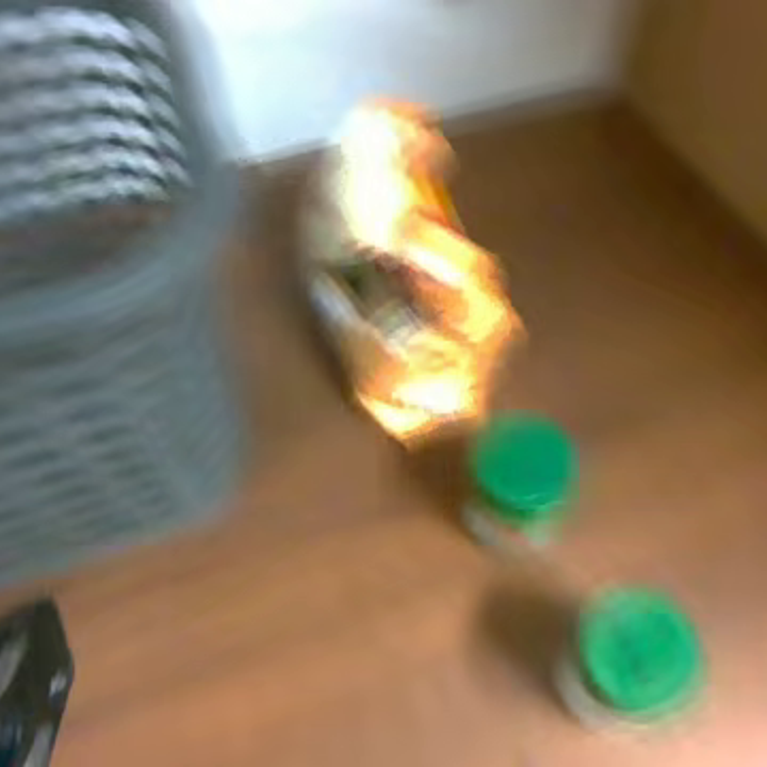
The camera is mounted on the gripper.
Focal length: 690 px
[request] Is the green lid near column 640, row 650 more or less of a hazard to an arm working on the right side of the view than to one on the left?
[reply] more
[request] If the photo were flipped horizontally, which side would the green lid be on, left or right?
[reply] left
